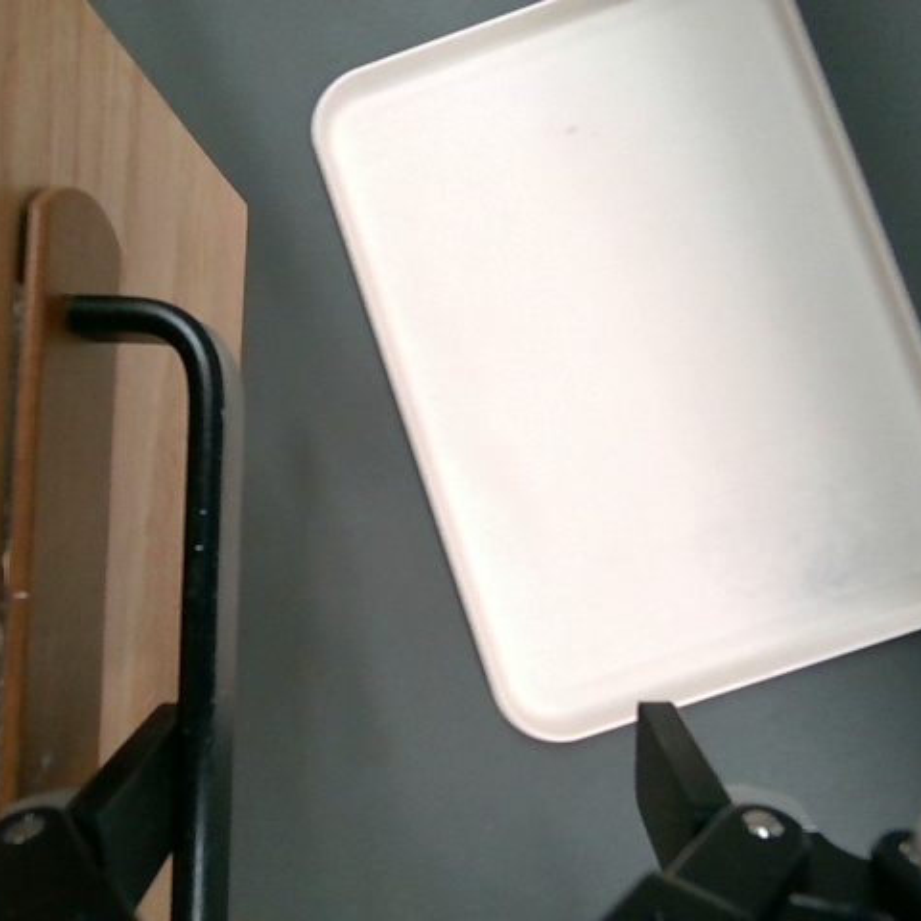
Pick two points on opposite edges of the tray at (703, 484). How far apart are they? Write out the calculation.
Real span ~ 26.9 cm
Edges: (406, 421), (893, 263)
Span in the image = sqrt((893 - 406)**2 + (421 - 263)**2) = 512 px
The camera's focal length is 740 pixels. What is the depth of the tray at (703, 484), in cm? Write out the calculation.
Depth = focal length * real span / span in the image = 740 * 26.9 / 512 = 38.9 cm
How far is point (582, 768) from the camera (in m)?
0.383
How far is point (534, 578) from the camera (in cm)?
38.8
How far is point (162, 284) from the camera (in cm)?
20.1
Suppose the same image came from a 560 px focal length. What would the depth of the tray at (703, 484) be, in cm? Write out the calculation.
Depth = focal length * real span / span in the image = 560 * 26.9 / 512 = 29.4 cm
